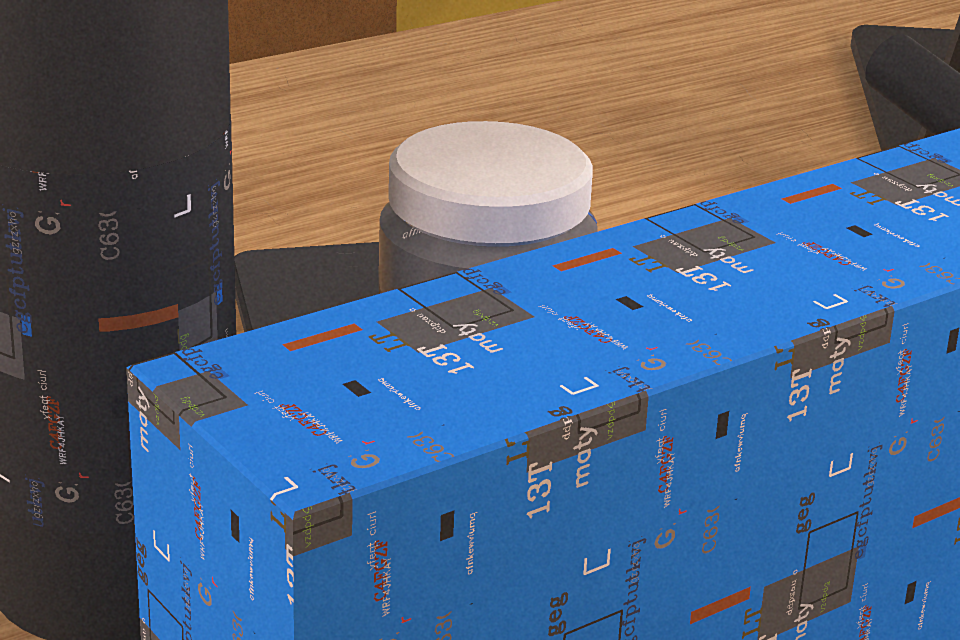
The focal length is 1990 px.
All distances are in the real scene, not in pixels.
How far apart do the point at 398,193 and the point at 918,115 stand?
21.9cm

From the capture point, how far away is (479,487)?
1.061ft

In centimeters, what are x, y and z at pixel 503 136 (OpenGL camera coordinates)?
(0.7, 5.3, -57.8)

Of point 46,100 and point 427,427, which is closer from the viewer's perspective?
point 427,427

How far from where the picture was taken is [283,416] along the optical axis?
12.89 inches

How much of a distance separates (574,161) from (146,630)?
0.24 meters

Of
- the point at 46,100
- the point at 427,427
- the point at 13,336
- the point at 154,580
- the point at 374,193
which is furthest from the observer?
the point at 374,193

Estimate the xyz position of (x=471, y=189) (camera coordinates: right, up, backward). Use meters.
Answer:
(-0.002, 0.036, -0.544)

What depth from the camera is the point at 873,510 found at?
0.39 meters

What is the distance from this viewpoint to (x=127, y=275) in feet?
1.72

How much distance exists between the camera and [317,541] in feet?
1.01

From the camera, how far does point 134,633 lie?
578 mm

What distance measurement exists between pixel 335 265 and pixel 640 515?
0.45 meters

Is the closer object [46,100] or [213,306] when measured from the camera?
[46,100]

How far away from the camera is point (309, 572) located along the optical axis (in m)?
0.31

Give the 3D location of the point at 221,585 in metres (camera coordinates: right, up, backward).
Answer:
(-0.043, -0.044, -0.331)

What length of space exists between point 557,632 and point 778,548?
5.3 centimetres

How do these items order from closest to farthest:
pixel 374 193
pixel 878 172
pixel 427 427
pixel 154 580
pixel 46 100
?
pixel 427 427, pixel 154 580, pixel 878 172, pixel 46 100, pixel 374 193

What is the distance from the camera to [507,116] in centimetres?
95.3

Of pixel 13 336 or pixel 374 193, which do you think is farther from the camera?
pixel 374 193

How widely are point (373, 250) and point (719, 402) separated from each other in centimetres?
45.9

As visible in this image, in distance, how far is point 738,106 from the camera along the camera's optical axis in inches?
38.40

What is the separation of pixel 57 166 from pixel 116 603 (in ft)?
0.45
